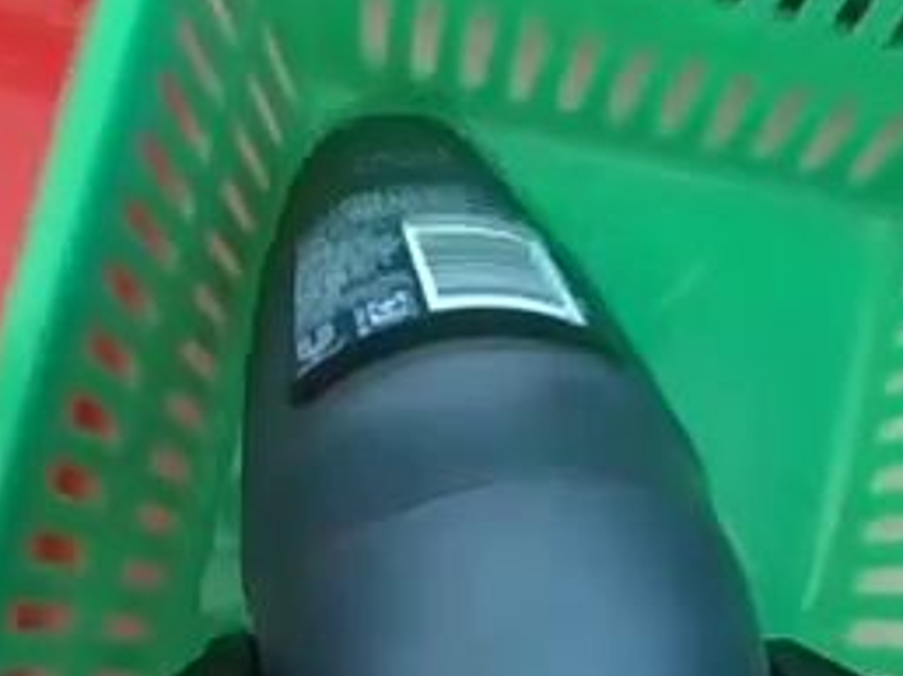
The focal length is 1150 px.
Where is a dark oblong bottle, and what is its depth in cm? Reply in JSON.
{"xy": [502, 614], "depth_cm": 8.3}
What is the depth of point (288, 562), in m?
0.095
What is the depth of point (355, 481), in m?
0.093
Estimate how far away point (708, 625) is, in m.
0.085
